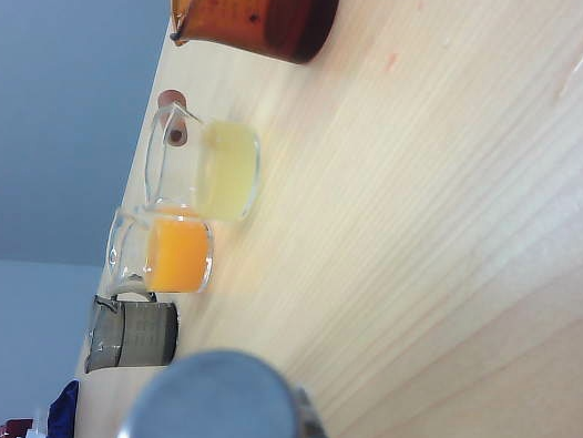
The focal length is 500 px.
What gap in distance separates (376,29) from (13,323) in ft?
8.902

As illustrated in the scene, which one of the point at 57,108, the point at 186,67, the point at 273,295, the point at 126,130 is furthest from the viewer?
the point at 126,130

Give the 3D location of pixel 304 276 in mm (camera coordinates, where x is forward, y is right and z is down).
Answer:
(221, 6, 25)

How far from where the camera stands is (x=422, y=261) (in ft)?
0.501

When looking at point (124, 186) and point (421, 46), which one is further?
point (124, 186)

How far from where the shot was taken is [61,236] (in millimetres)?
2555

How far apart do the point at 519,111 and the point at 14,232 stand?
2.733 metres

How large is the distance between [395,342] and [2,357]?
263.5cm

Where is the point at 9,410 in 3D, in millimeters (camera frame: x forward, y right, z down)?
(2217, -1218, 827)

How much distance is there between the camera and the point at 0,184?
2.207 meters

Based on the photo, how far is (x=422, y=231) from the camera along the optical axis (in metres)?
0.154

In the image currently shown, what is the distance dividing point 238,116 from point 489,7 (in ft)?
0.690

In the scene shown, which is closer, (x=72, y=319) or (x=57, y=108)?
(x=57, y=108)

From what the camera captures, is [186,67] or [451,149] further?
[186,67]

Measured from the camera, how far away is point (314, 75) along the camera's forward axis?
0.766 ft

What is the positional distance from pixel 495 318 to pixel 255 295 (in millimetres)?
159

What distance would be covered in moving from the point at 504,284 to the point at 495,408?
3.0cm

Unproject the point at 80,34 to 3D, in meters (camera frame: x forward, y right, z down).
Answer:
(1.694, -0.713, -0.622)

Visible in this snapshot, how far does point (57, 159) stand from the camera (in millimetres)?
2136

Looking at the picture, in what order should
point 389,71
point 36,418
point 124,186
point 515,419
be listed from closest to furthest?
point 515,419 → point 389,71 → point 36,418 → point 124,186

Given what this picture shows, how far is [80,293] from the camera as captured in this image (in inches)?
105.99

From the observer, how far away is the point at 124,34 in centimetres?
172.0

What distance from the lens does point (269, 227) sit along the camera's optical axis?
262 millimetres
